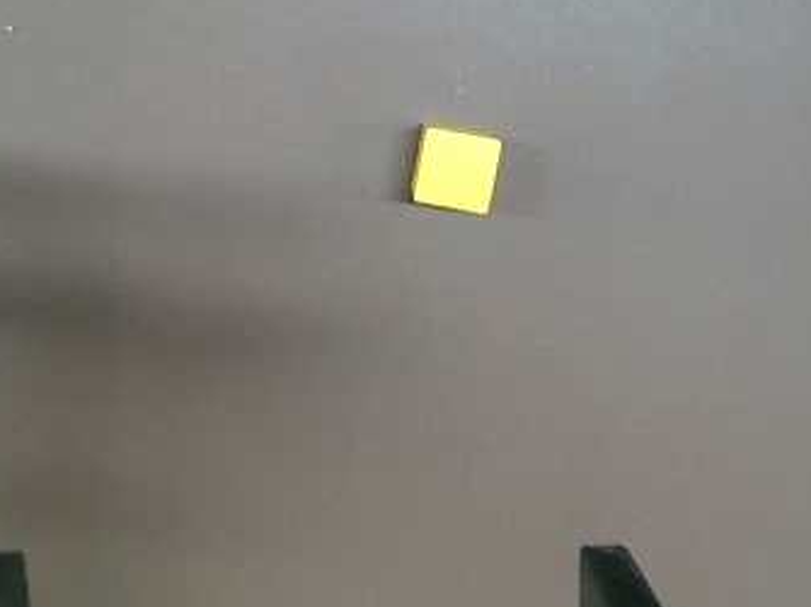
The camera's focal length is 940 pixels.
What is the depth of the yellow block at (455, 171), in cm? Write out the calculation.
Physical size ~ 5.2 cm
Opposite edges: (449, 209), (463, 130)
Size in the image = sqrt((463 - 449)**2 + (209 - 130)**2) = 80 px
Depth = focal length * physical size / size in the image = 940 * 5.2 / 80 = 61.1 cm
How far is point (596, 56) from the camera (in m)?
0.645
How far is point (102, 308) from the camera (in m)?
0.689
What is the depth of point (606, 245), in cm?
66.8
